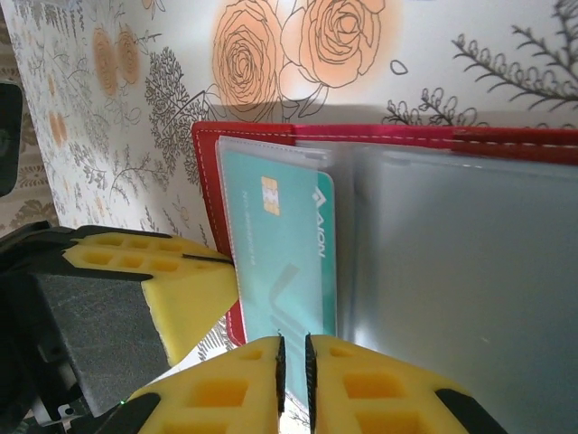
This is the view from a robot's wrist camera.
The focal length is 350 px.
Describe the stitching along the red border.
A line of light-coloured stitches runs along the red edge.
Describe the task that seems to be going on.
The gripper seems to be putting a bank card into a sleeve or taking it out.
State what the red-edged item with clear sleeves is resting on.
a floral-patterned surface
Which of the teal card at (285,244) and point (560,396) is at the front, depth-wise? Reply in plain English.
Of the teal card at (285,244) and point (560,396), the lower depth value goes to point (560,396).
